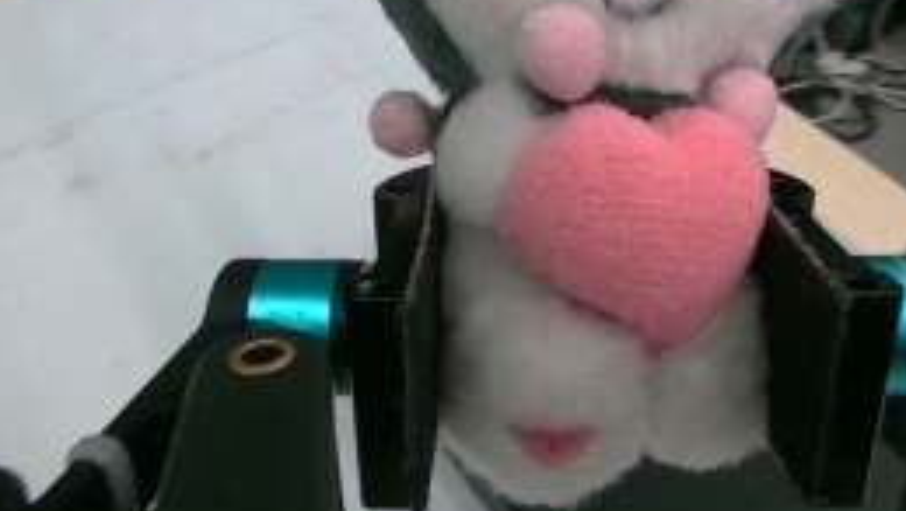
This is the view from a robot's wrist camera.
To move the pink heart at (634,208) away from the middle of the image, do I slide it right or left?
=> right
Could the gripper sweep through the whole left half of the photo and hit the pink heart?
=> no
